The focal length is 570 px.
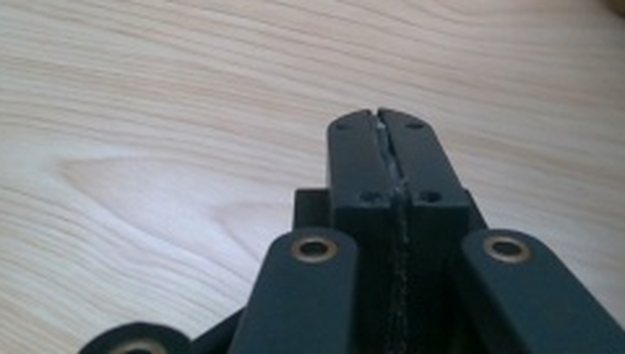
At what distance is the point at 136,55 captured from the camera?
7.90 inches

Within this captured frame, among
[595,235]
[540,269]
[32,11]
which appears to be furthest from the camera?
[32,11]

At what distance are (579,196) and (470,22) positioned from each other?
7.0cm

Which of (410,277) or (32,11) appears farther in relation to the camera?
(32,11)

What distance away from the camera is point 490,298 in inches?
2.51

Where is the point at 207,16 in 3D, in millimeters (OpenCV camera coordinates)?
(-39, -59, 206)

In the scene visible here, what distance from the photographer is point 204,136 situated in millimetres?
177

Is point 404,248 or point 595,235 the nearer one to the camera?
point 404,248

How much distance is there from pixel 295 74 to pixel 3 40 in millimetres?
120

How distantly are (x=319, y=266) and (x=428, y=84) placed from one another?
0.12 metres

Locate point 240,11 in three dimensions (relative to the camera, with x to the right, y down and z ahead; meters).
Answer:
(-0.026, -0.061, 0.204)

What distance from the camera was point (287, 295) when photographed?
0.06m

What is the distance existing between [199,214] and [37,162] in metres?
0.06

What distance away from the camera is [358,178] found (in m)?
0.08

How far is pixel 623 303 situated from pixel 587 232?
0.02 meters

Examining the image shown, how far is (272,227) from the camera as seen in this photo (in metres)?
0.16

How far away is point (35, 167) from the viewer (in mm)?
181

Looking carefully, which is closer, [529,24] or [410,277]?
[410,277]

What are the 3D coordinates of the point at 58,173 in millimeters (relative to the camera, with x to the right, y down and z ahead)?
(-79, -1, 179)

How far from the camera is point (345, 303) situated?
0.206ft

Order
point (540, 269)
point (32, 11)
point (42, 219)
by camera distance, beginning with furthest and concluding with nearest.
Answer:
point (32, 11) → point (42, 219) → point (540, 269)

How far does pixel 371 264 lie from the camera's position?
7.9 cm

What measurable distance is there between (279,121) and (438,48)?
57 mm
